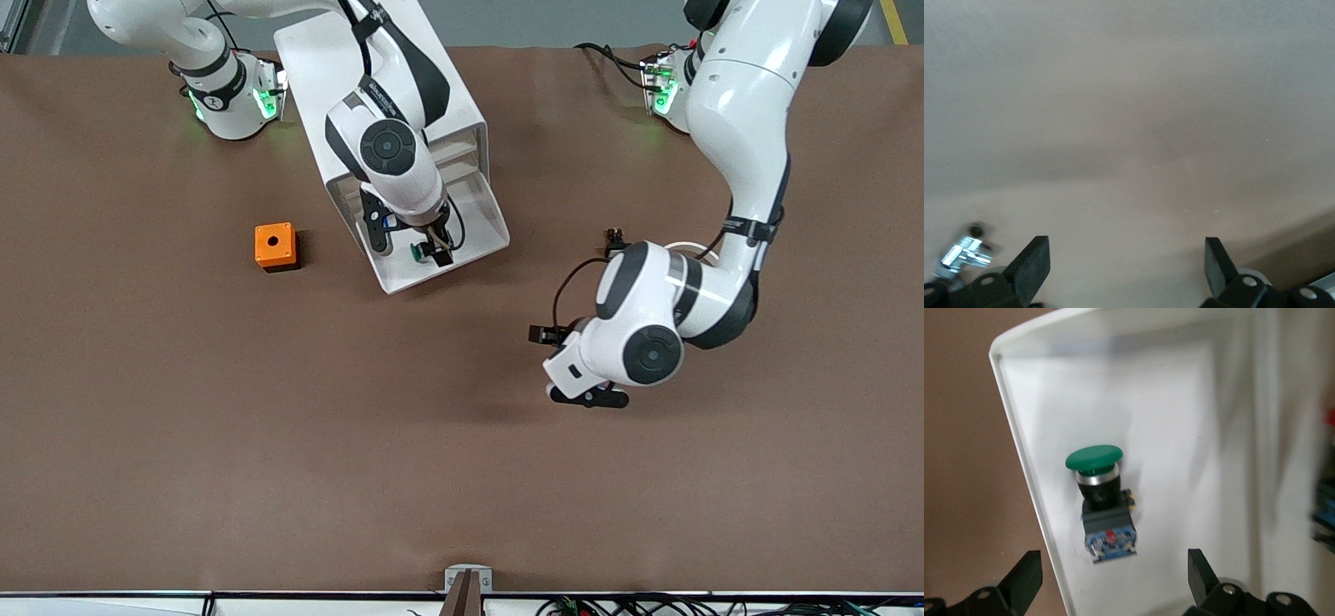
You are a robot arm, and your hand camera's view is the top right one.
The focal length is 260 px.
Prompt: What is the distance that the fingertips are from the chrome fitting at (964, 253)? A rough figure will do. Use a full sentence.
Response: The distance from the fingertips to the chrome fitting at (964, 253) is 19 centimeters.

